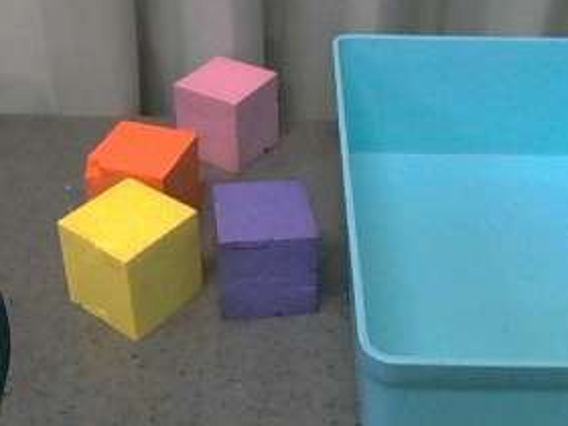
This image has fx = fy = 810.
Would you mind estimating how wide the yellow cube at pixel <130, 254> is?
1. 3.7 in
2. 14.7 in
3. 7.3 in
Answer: 1. 3.7 in
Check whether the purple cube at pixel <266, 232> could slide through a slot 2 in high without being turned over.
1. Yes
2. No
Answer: 2. No
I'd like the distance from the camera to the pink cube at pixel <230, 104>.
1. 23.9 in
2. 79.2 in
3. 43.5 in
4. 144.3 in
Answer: 1. 23.9 in
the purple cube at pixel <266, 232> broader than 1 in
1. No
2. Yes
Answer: 2. Yes
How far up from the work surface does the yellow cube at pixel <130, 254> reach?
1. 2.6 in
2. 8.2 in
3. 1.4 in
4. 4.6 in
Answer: 1. 2.6 in
